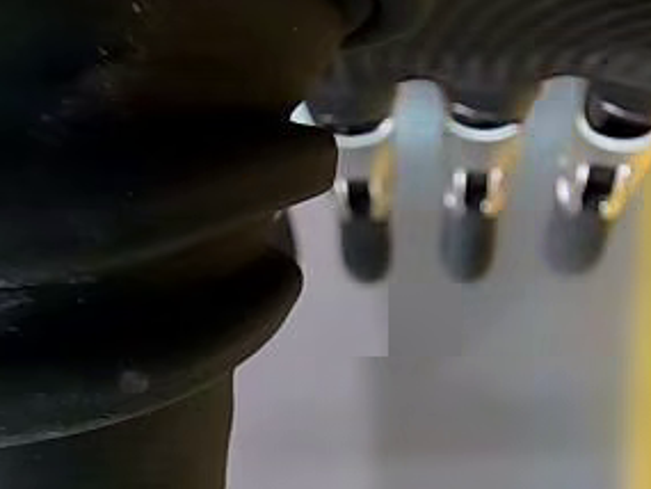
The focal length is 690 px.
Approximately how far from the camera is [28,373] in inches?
2.15

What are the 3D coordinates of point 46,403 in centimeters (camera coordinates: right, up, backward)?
(-2.2, -1.3, -5.5)

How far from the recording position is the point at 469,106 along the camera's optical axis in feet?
0.482

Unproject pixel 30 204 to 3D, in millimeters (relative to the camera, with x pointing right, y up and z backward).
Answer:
(-20, 2, -49)

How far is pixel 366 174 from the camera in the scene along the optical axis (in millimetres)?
168

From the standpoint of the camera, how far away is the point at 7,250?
0.049m

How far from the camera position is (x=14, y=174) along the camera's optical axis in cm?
4.9

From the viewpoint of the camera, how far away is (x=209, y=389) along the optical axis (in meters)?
0.067

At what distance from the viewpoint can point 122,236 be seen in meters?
0.051

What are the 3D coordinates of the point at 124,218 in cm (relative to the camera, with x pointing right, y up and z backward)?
(-1.4, 0.2, -5.1)

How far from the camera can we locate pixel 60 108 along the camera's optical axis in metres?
0.050

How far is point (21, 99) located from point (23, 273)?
12mm

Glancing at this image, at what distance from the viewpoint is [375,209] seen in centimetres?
17.9
